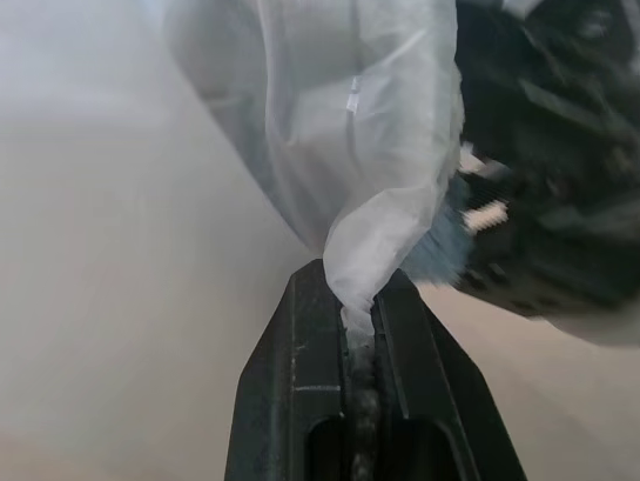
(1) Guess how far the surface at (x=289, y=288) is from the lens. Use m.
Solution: ~0.072 m.
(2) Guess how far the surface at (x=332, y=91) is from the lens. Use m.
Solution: ~0.086 m.
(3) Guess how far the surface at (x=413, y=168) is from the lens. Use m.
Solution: ~0.072 m.
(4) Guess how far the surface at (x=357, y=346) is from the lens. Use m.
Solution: ~0.066 m.
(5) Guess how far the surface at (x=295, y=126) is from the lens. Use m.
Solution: ~0.094 m.
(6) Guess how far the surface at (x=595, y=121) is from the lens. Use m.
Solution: ~0.092 m.
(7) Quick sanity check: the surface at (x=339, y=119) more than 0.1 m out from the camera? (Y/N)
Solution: N.
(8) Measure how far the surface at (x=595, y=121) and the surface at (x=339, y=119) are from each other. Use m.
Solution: ~0.051 m.
